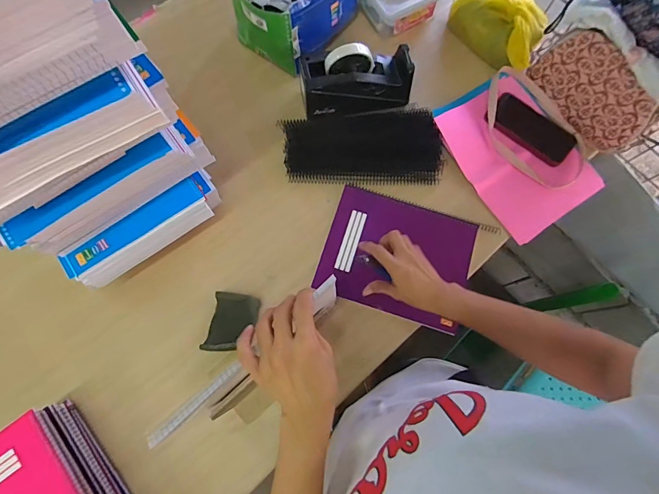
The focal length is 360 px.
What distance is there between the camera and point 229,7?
0.72 meters

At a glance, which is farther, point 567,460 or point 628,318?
point 628,318

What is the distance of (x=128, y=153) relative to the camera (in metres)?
0.41

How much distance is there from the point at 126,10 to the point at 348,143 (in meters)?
1.88

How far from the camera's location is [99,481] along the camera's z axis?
0.49m

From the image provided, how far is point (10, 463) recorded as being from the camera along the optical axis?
1.529ft

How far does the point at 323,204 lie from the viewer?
2.179 feet

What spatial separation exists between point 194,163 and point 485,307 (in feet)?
1.47

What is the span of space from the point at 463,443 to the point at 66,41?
14.69 inches

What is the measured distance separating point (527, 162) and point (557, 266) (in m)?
0.59

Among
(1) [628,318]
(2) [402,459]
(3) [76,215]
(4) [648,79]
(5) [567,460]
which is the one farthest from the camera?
(1) [628,318]

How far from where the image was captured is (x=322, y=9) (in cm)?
63.7

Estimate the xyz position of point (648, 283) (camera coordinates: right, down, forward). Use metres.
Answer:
(0.826, 0.095, 0.926)

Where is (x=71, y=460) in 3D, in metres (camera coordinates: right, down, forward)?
(-0.343, 0.283, 0.476)

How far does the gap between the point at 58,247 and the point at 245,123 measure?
46.6 centimetres

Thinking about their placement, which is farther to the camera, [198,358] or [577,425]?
[198,358]

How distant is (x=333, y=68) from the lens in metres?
0.63

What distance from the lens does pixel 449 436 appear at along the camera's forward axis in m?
0.24

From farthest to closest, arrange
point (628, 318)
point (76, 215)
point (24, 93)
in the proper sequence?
1. point (628, 318)
2. point (76, 215)
3. point (24, 93)

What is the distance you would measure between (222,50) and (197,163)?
14.06 inches

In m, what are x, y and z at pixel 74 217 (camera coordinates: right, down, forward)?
(-0.322, -0.038, 0.451)

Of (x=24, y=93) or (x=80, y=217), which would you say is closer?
(x=24, y=93)

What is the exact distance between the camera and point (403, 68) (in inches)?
25.80
